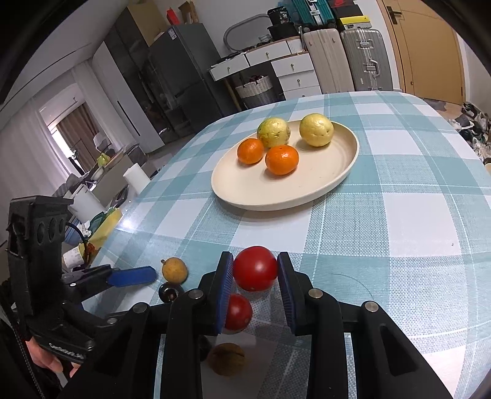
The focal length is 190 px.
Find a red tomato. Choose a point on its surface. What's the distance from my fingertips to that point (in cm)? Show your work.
Where the fingertips would meet: pixel (255, 264), depth ≈ 12.9 cm
Red tomato: pixel (255, 268), depth ≈ 10.9 cm
Forward = object depth − fingertip depth = 10.9 − 12.9 = -2.0 cm
Right of the fingertips ≈ 0.0 cm
Down from the fingertips ≈ -0.3 cm
Distance = √(forward² + right² + down²) = √((-2.0)² + 0.0² + (-0.3)²) = 2.0 cm
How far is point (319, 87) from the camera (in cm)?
146.6
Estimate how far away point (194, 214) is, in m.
0.280
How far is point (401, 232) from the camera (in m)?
0.139
